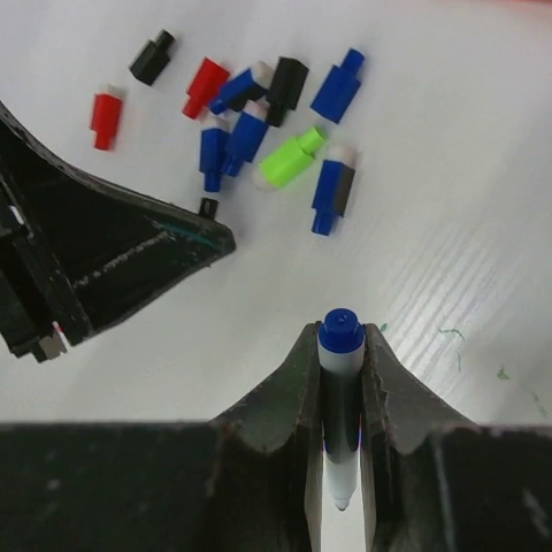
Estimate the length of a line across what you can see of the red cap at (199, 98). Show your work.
Real size ~ 3.2 cm
Opposite edges: (190, 116), (218, 65)
Size in the image = sqrt((218 - 190)**2 + (116 - 65)**2) = 58 px
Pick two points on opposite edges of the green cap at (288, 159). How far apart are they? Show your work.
Real size ~ 3.6 cm
Opposite edges: (265, 179), (322, 133)
Size in the image = sqrt((322 - 265)**2 + (179 - 133)**2) = 73 px
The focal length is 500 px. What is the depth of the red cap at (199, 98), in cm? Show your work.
Depth = focal length * real size / size in the image = 500 * 3.2 / 58 = 27.6 cm
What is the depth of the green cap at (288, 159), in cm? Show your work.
Depth = focal length * real size / size in the image = 500 * 3.6 / 73 = 24.7 cm
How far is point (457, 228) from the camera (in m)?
0.207
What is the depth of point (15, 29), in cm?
40.5
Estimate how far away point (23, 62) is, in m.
0.394
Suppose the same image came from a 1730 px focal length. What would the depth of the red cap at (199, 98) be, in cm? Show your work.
Depth = focal length * real size / size in the image = 1730 * 3.2 / 58 = 95.4 cm
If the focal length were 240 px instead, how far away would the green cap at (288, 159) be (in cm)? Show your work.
Depth = focal length * real size / size in the image = 240 * 3.6 / 73 = 11.8 cm
